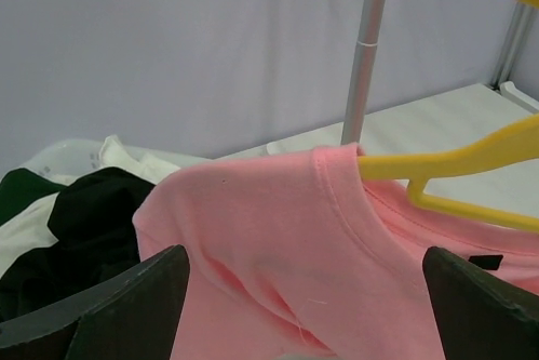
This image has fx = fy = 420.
Projected onto the approach axis, the distance from the fingertips to the black garment seen at (95, 249) comes to 14cm.
With respect to the fingers, the black garment seen at (95, 249) is located on the left.
In the pointing direction, the distance still to close between the jaws and the pink t-shirt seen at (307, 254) is 4cm.
